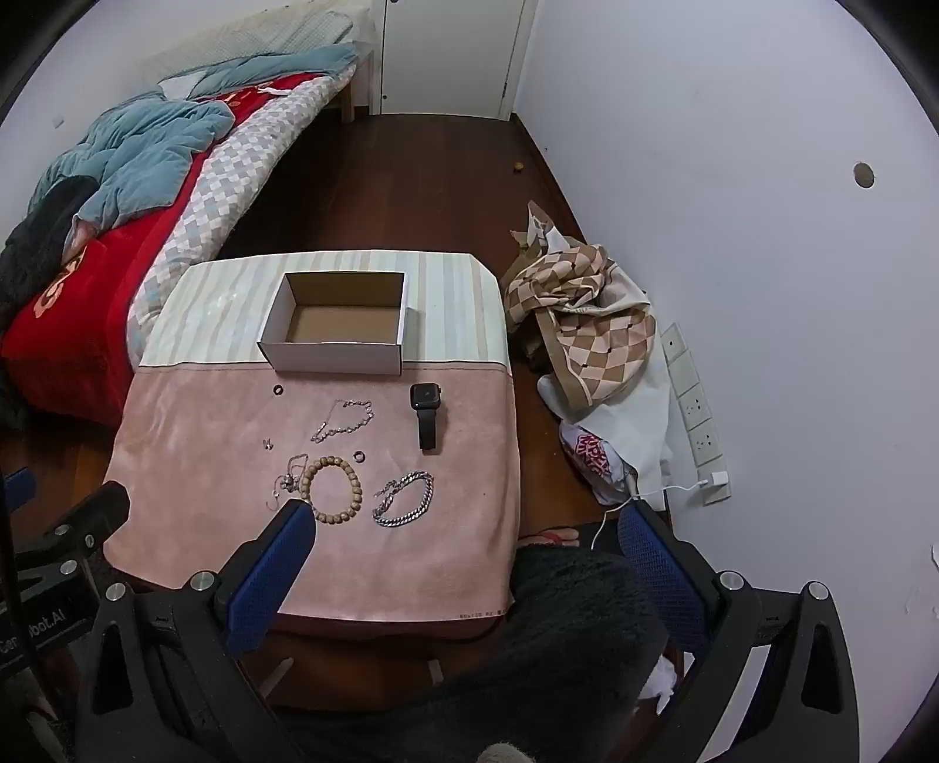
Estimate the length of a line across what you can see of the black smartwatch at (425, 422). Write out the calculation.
Physical span ≈ 7.7 cm
Opposite edges: (425, 383), (425, 451)
Span in the image = 451 − 383 = 68 px
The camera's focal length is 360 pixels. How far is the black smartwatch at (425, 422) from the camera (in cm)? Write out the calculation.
Depth = focal length × physical span / span in the image = 360 × 7.7 / 68 = 40.8 cm
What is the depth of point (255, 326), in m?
0.464
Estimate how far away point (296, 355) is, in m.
0.408
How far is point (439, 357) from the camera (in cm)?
48.1
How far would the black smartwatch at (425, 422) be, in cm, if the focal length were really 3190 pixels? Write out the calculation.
Depth = focal length × physical span / span in the image = 3190 × 7.7 / 68 = 361.2 cm
